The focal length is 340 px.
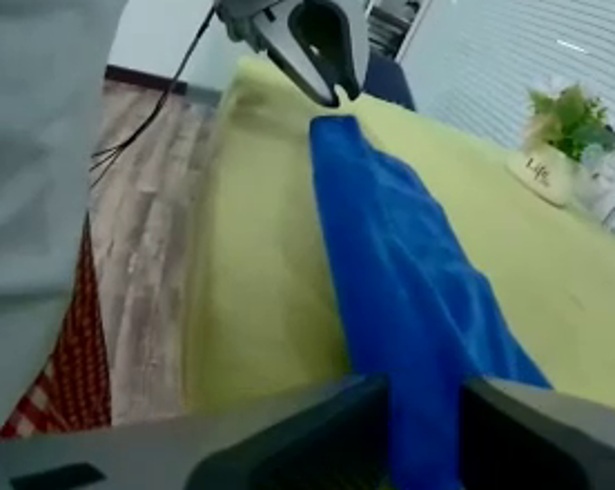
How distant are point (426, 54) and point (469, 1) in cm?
25.6

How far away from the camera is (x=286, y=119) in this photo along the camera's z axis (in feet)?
1.089

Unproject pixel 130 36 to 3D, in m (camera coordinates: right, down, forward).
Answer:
(-1.160, -1.204, 1.849)

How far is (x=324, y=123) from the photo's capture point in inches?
10.43

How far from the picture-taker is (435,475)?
10.6 cm

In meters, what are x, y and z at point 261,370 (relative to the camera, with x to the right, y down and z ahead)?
(-0.019, 0.049, 0.135)

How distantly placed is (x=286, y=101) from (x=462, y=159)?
0.254 m

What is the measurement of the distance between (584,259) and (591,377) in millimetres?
213

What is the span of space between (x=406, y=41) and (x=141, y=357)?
1467 mm

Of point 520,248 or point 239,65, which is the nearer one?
point 520,248

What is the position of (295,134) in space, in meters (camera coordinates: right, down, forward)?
(-0.014, -0.101, 0.309)

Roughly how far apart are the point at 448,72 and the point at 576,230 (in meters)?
0.797

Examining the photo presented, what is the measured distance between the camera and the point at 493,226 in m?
0.291

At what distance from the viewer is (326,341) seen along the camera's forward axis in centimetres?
15.2

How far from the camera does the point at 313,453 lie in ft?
0.232

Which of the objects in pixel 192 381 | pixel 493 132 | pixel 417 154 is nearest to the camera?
pixel 192 381

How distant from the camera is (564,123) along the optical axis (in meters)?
0.365

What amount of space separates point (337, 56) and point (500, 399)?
30.7cm

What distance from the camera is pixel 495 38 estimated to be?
740 millimetres

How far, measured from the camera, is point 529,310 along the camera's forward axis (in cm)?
20.3

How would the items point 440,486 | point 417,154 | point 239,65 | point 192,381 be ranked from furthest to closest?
point 239,65 > point 417,154 > point 192,381 > point 440,486

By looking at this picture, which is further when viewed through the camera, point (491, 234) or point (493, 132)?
point (493, 132)

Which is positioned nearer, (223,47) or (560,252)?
(560,252)
